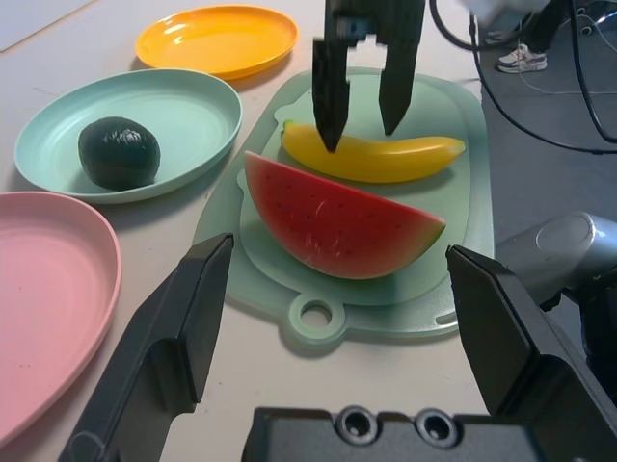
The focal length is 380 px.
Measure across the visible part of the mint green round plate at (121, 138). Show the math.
Real span ≈ 18.6 cm
Opposite edges: (15, 163), (241, 111)
Apparent span = √((241 - 15)² + (163 - 111)²) = 232 px
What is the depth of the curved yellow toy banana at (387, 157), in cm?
30.4
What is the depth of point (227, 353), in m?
0.215
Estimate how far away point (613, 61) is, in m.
1.989
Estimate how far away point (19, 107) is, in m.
0.403
